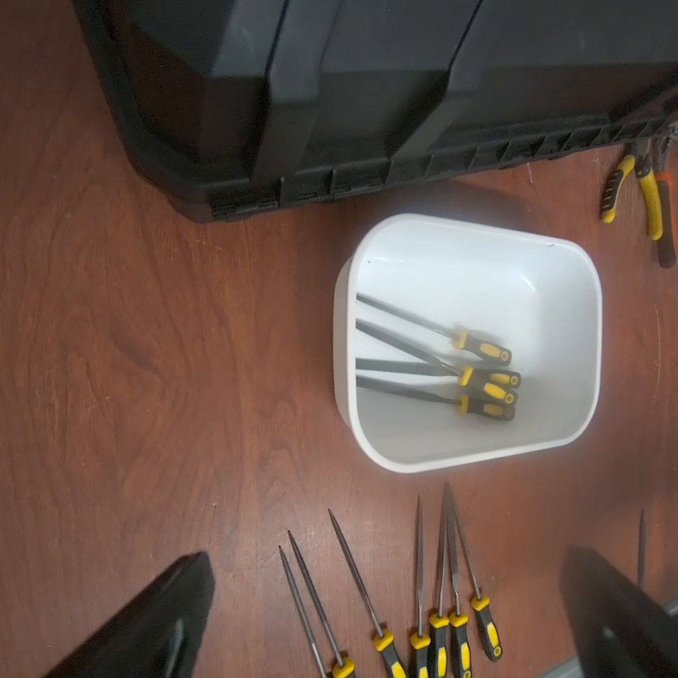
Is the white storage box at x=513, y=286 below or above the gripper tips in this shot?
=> above
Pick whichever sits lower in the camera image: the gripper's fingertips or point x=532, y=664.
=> point x=532, y=664
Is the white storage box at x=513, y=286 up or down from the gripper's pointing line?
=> down
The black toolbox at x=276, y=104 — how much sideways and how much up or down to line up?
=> left by 0.036 metres and up by 0.098 metres
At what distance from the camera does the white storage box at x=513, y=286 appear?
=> ~0.379 metres
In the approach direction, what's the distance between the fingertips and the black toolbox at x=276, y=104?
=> ~0.077 metres
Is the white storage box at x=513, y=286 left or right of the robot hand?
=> right
